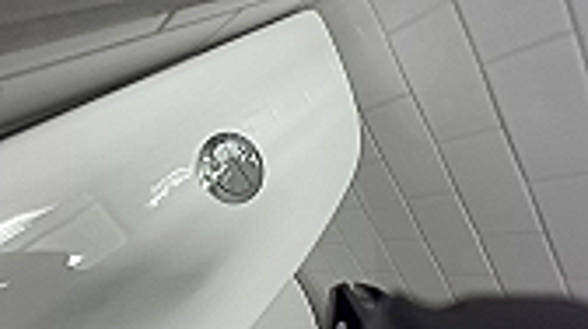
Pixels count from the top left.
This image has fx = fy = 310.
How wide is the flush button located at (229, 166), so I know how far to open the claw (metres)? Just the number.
0.058
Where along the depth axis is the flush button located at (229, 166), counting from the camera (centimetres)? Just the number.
25.6
